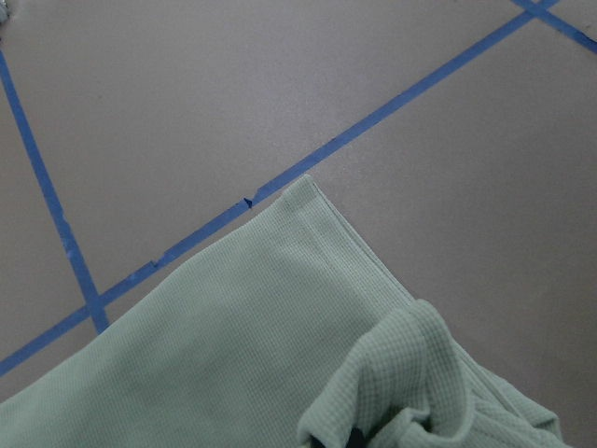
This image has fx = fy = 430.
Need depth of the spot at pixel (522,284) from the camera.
9.7 in

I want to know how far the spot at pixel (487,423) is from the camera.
7.7 in

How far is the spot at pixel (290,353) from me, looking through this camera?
9.8 in

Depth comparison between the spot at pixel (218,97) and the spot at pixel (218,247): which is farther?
the spot at pixel (218,97)

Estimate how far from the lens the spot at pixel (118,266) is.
12.0 in

